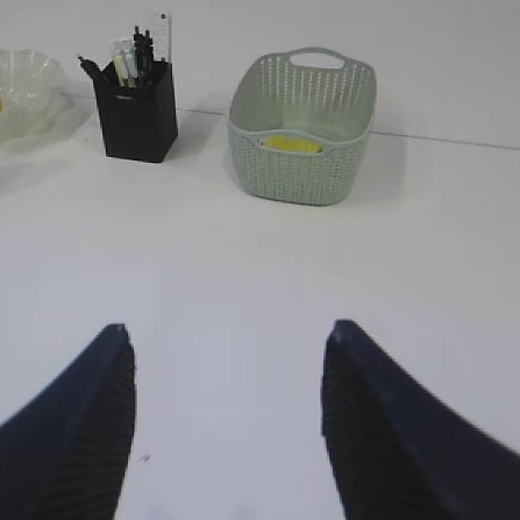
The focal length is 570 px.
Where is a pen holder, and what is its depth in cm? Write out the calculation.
Position in the image: (137, 115)
Edge pixels: (99, 115), (175, 109)
Apparent size = √((175 − 99)² + (115 − 109)²) = 76 px
Physical size ≈ 9.2 cm
Distance = focal length × physical size / apparent size = 570 × 9.2 / 76 = 69.0 cm
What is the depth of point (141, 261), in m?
0.567
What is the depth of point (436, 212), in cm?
61.6
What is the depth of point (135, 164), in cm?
69.9
